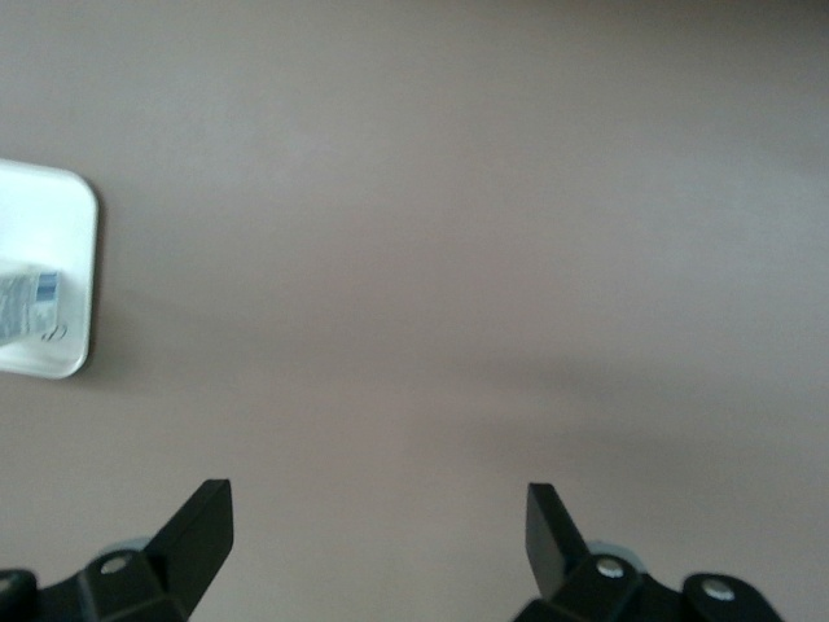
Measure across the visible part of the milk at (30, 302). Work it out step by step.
True size ~ 7.3 cm
Endpoints: (30, 264), (30, 336)
Apparent size = 336 - 264 = 72 px
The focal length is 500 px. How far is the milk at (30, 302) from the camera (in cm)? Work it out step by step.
Distance from the camera = focal length * true size / apparent size = 500 * 7.3 / 72 = 50.7 cm
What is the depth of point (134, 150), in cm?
51.8
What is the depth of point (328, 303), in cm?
53.9
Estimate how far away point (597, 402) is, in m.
0.551
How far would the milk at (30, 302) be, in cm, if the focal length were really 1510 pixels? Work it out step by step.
Distance from the camera = focal length * true size / apparent size = 1510 * 7.3 / 72 = 153.1 cm
